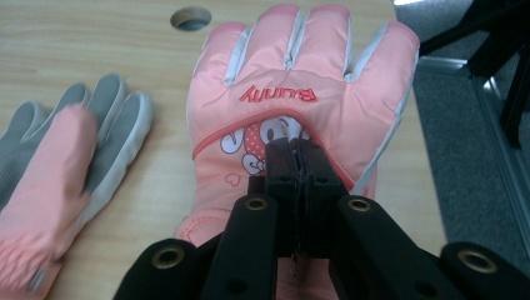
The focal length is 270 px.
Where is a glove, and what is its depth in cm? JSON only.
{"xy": [280, 86], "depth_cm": 13.8}
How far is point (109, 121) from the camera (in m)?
0.221
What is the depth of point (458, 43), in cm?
119.7
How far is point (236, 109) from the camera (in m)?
0.140
